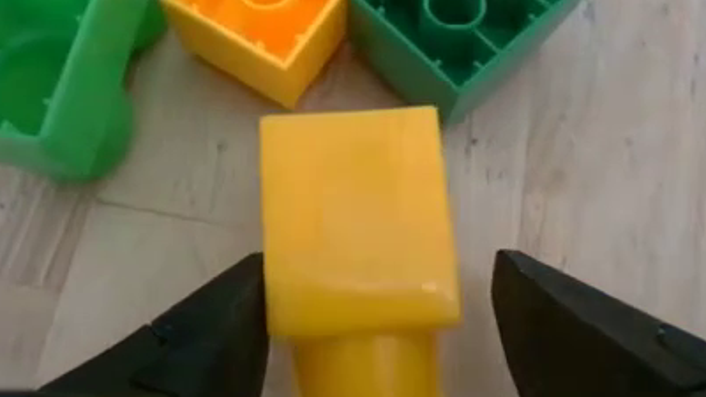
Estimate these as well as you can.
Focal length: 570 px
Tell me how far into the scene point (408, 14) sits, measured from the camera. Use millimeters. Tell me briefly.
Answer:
Seen from the camera, point (408, 14) lies at a depth of 125 millimeters.
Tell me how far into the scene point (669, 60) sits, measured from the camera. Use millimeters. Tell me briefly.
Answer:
Seen from the camera, point (669, 60) lies at a depth of 145 millimeters.
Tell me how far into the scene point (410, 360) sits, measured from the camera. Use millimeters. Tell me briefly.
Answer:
Seen from the camera, point (410, 360) lies at a depth of 95 millimeters.
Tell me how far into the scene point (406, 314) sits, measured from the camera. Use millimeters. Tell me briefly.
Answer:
Seen from the camera, point (406, 314) lies at a depth of 92 millimeters.
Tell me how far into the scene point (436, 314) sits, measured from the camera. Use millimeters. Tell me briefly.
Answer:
Seen from the camera, point (436, 314) lies at a depth of 92 millimeters.
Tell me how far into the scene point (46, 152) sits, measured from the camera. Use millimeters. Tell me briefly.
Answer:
Seen from the camera, point (46, 152) lies at a depth of 96 millimeters.
